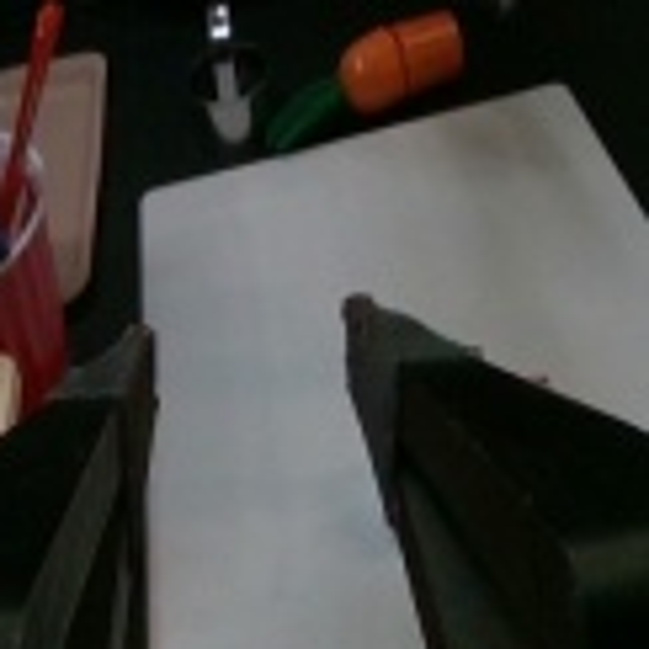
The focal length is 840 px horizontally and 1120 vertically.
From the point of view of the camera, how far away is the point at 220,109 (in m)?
0.52

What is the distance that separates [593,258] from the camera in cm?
45.1

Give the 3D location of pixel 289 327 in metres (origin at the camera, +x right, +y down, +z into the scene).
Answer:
(-0.019, 0.001, 0.446)

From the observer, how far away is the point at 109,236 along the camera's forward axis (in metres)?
0.51

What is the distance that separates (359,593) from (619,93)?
304 mm

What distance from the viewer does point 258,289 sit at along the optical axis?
1.518ft

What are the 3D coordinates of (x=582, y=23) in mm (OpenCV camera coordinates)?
(174, -154, 574)

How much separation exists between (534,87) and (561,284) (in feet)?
0.45

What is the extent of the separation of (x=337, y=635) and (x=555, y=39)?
14.00 inches

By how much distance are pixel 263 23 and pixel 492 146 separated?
0.671 feet

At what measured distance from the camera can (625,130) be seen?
1.664 feet

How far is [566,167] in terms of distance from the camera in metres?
0.49

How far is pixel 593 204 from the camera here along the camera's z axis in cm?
47.2

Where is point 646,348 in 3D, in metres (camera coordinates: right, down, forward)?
(0.152, 0.008, 0.415)

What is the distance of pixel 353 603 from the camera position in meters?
0.36

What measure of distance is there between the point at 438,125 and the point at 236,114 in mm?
127

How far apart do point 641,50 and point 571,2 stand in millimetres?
63

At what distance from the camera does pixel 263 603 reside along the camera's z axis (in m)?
0.36
